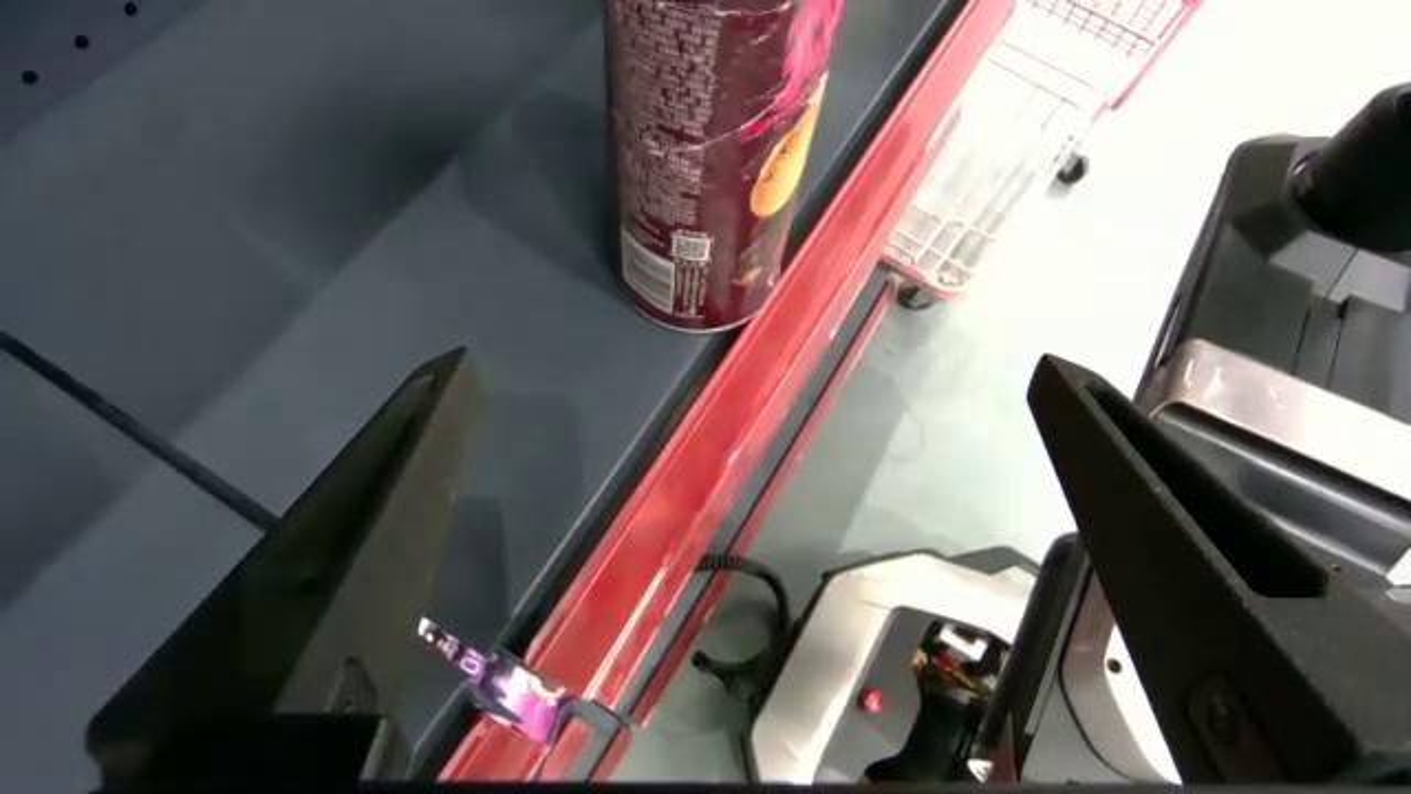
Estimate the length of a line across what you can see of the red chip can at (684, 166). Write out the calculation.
Physical span ≈ 5.7 cm
Endpoints: (616, 166), (803, 166)
Span in the image = 803 − 616 = 187 px
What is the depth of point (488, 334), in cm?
27.7
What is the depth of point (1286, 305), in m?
0.453
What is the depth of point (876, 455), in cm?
124.1
